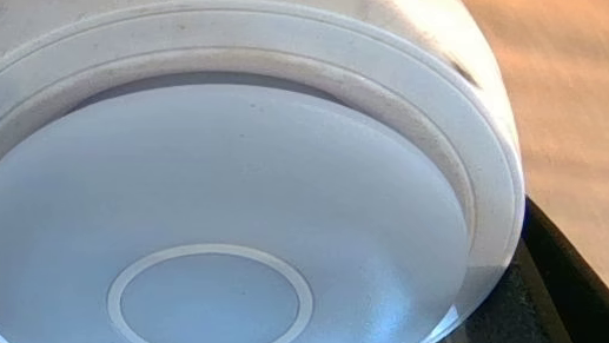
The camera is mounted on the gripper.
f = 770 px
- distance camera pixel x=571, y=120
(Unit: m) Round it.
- 0.20 m
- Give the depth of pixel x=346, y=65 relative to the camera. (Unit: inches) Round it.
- 3 in
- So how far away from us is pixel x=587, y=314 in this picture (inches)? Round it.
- 4 in
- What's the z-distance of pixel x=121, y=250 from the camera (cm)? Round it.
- 9 cm
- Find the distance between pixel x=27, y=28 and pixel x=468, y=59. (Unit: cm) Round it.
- 5 cm
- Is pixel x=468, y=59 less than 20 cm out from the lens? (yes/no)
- yes
